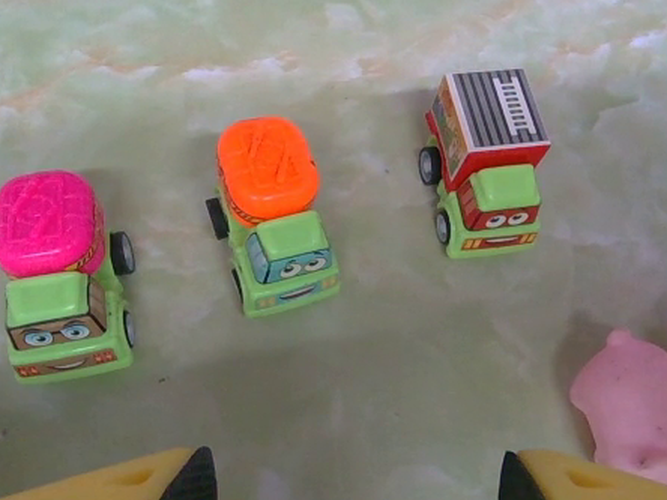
Q: What is the current distance between the fingertips and the pink pig toy at (651, 431)? Write numbers in words.
A: four inches
